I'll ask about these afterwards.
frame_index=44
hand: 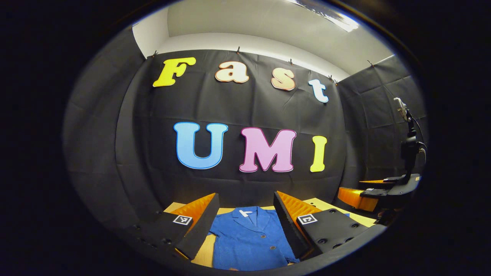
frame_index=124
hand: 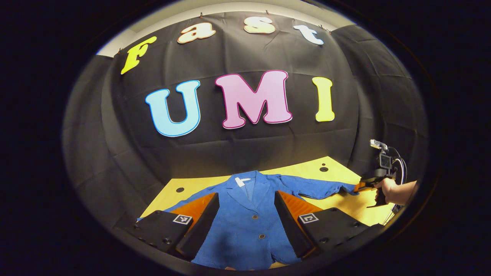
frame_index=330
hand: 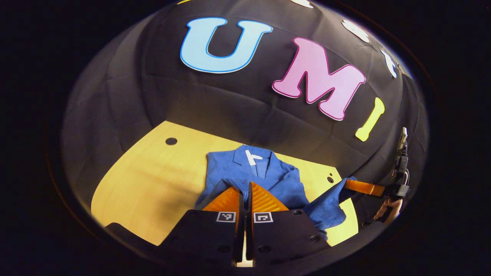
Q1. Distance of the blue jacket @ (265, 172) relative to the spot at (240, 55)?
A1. 50.9 centimetres

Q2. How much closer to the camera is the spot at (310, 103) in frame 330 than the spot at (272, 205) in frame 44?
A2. 35.5 centimetres

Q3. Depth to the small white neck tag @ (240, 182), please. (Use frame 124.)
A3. 62.0 centimetres

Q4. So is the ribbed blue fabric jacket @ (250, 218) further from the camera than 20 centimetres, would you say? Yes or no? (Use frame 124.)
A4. yes

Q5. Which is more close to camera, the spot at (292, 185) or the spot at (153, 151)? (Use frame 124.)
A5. the spot at (292, 185)

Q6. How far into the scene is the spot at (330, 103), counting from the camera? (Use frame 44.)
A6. 86.8 centimetres

